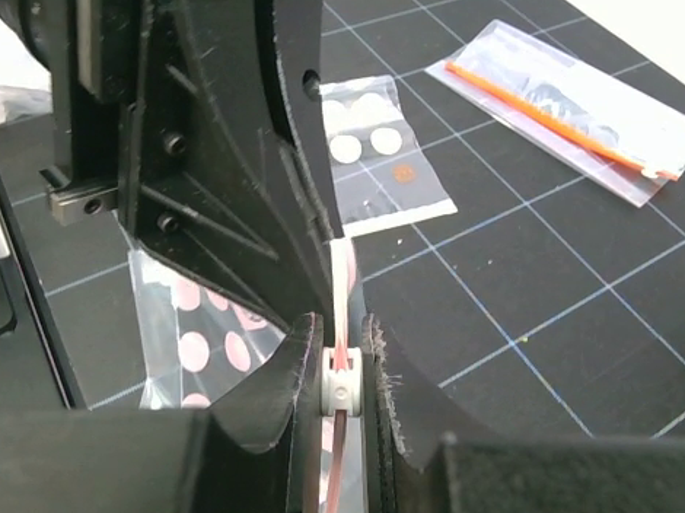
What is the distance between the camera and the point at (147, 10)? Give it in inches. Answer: Roughly 5.4 in.
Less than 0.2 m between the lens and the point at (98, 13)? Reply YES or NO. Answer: YES.
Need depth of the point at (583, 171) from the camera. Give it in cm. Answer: Roughly 54.3 cm.
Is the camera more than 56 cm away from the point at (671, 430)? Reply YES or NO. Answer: NO.
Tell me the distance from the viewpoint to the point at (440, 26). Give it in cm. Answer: Roughly 67.7 cm.
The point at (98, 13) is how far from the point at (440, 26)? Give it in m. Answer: Roughly 0.610 m.
